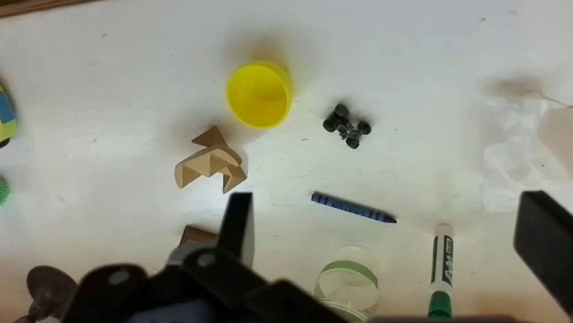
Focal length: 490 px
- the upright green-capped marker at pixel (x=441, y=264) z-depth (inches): 16.7
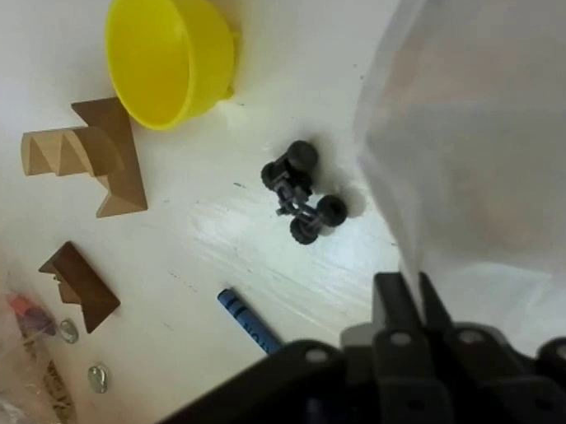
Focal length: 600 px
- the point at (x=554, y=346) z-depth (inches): 4.8
